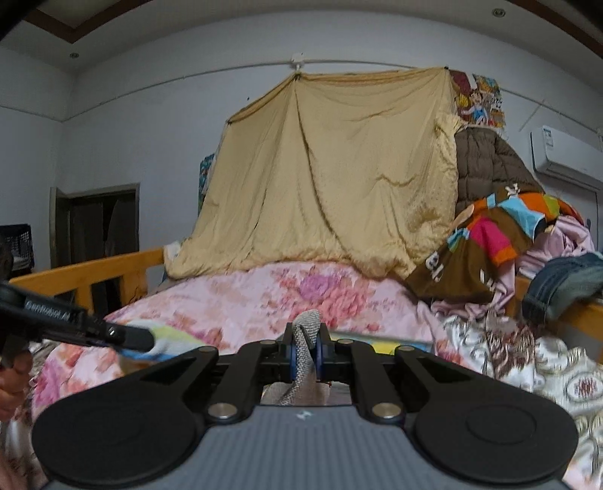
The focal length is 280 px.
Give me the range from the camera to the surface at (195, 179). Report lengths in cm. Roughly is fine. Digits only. 152
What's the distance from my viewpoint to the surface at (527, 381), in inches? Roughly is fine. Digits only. 13
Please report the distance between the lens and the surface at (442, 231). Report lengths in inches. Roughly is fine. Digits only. 35
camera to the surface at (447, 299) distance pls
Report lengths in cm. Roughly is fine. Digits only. 72
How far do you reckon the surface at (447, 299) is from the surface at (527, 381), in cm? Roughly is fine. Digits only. 41
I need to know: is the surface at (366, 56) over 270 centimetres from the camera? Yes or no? No
